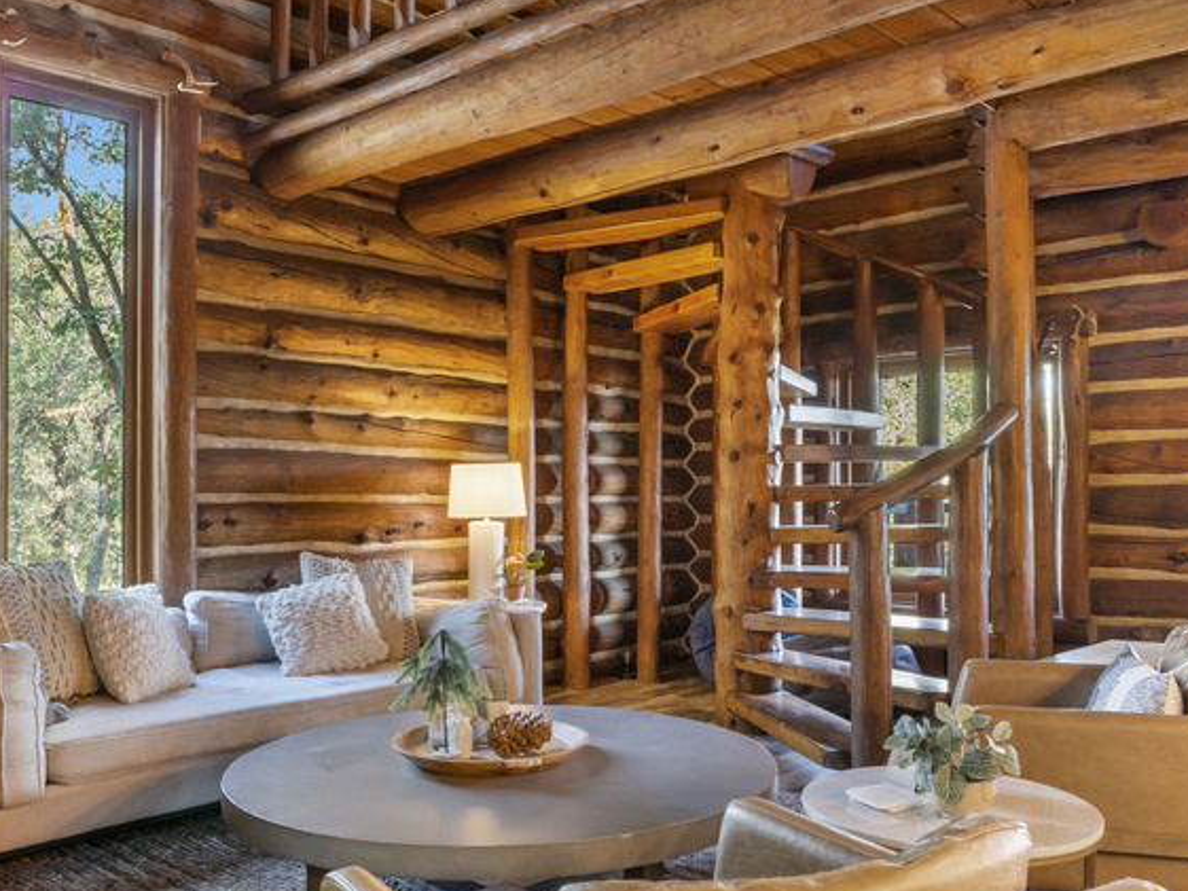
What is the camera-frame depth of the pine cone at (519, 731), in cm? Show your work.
Opposite edges: (486, 734), (553, 734)
Actual size parallel to the image plane ≈ 17.4 cm
Size in the image = 553 - 486 = 67 px
Focal length ≈ 1080 px
Distance from the camera = focal length · actual size / size in the image = 1080 · 17.4 / 67 = 280.5 cm
